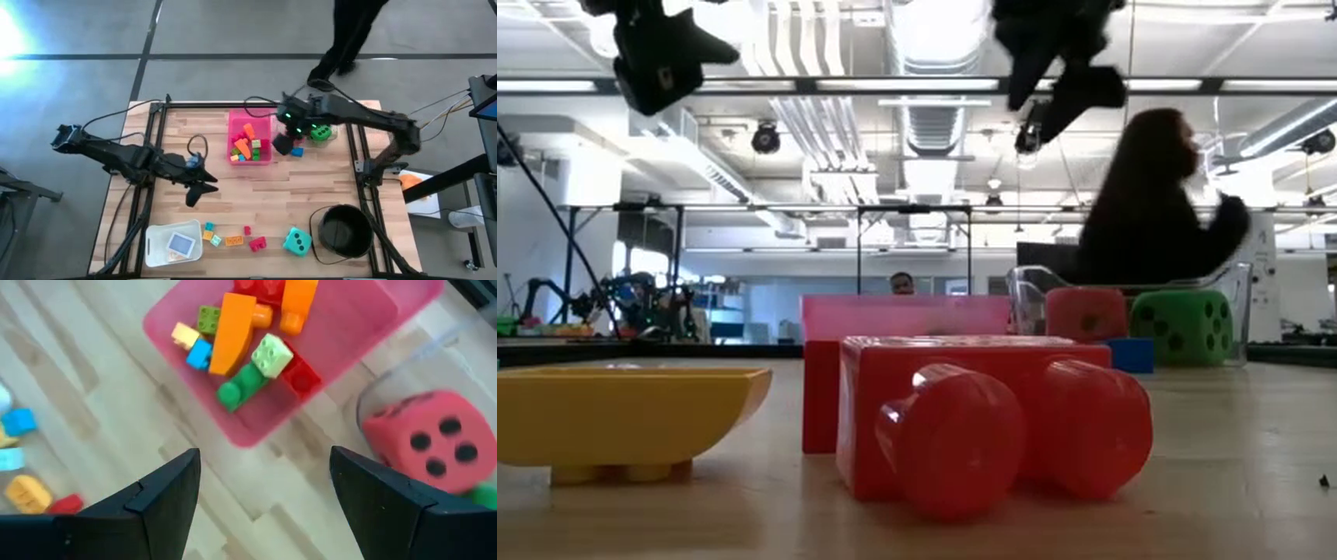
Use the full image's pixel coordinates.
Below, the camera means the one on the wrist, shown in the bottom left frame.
The along-axis distance from the fingertips to the red die @ [431, 439] works out to 10.4 centimeters.
To bring the tool in line with the red die @ [431, 439], nudge it right.
